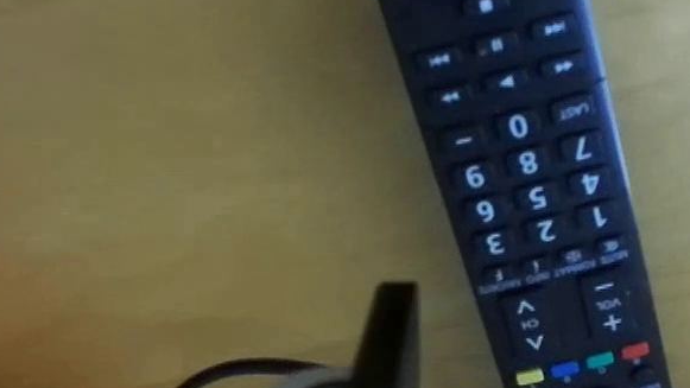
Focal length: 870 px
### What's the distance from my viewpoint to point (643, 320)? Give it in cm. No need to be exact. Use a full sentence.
The camera sees point (643, 320) at a depth of 26 centimeters.

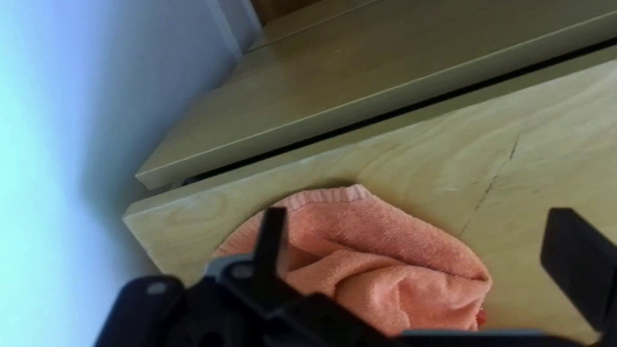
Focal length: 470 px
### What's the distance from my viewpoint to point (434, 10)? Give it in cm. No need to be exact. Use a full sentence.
The camera sees point (434, 10) at a depth of 53 centimeters.

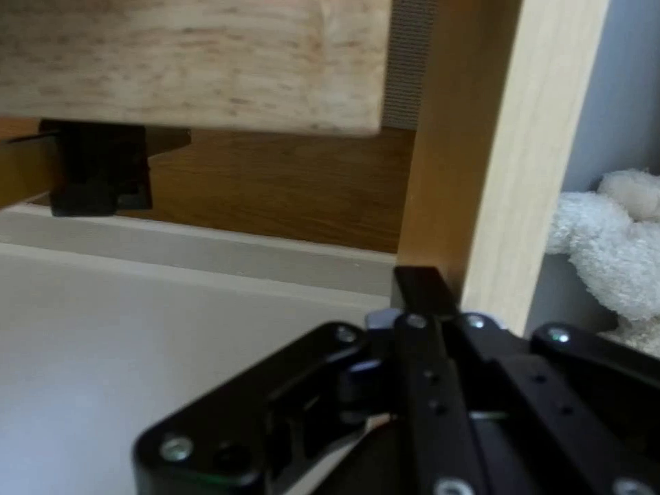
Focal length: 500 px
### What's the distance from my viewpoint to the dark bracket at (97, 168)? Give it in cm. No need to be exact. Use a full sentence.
The camera sees the dark bracket at (97, 168) at a depth of 17 centimeters.

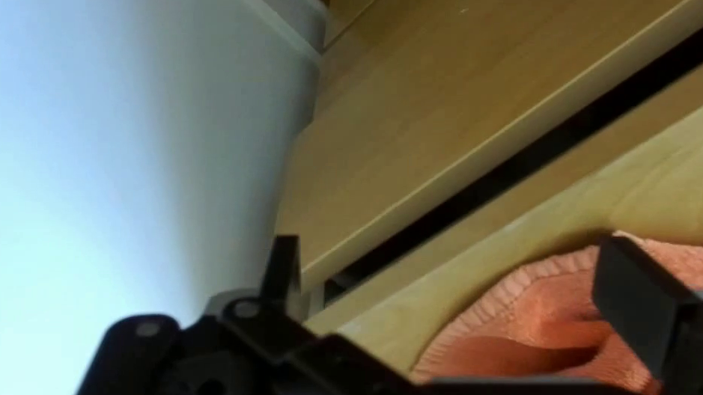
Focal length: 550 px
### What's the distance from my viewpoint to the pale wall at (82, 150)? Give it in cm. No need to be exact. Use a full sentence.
The camera sees the pale wall at (82, 150) at a depth of 37 centimeters.

